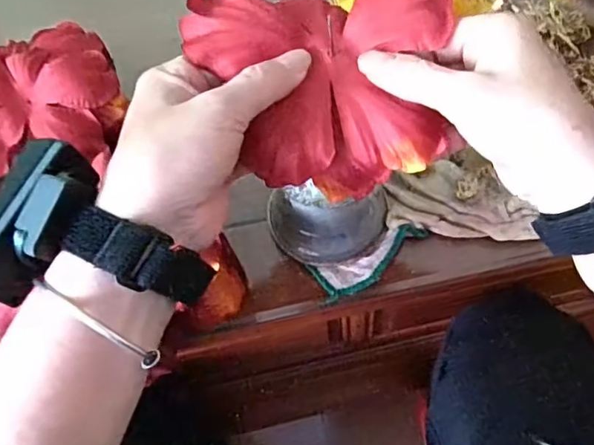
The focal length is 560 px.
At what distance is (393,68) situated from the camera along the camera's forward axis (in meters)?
0.27

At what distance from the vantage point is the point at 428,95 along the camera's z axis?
0.853 feet

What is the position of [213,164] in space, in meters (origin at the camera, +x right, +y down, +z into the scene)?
(-0.036, -0.026, 0.248)

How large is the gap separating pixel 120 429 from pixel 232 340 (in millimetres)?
178

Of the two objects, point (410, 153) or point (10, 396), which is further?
point (410, 153)

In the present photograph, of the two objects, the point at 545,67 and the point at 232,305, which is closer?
the point at 545,67

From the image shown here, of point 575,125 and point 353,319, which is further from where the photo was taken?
point 353,319

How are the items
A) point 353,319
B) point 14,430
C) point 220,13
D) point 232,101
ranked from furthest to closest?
point 353,319
point 220,13
point 232,101
point 14,430

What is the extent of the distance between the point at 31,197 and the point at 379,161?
160 mm

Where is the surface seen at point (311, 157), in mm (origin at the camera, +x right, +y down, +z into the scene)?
(7, -33, 279)

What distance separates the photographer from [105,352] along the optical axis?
0.788 feet

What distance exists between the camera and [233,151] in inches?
10.14

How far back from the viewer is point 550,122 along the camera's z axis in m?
0.23

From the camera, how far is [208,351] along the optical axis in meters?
0.42

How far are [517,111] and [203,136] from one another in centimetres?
13.8

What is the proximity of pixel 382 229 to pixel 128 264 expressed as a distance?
0.710ft

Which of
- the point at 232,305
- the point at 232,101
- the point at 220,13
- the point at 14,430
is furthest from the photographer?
the point at 232,305

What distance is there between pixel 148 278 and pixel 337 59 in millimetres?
142

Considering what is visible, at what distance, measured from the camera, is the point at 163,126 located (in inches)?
9.51

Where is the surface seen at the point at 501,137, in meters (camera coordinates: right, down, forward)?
(0.094, -0.039, 0.248)

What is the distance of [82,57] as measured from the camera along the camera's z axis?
42.4 centimetres

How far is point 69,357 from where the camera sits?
0.23 m

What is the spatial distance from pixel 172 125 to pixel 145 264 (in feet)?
0.19
